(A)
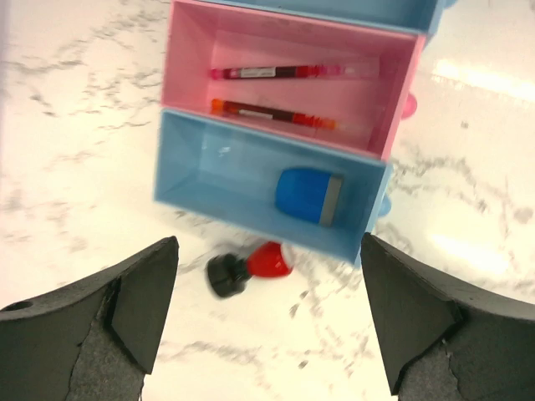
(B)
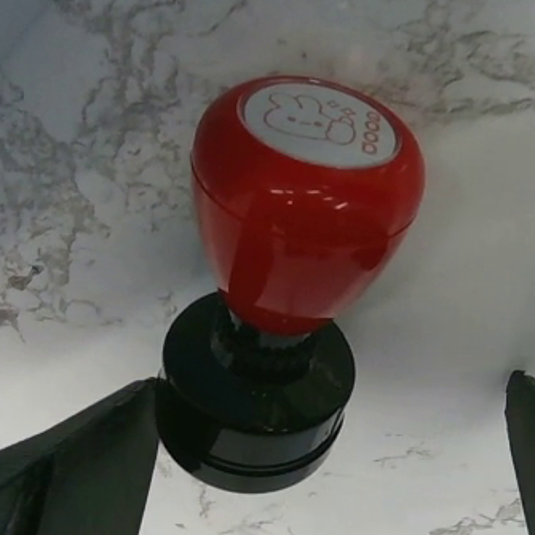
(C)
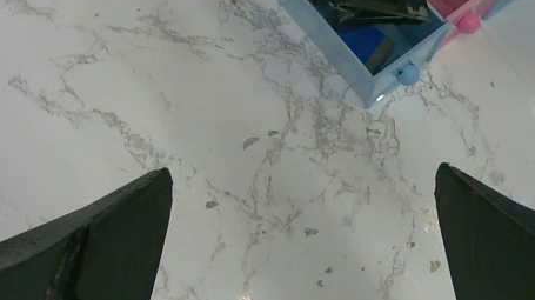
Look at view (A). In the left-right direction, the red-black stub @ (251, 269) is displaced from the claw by 0.7 inches left.
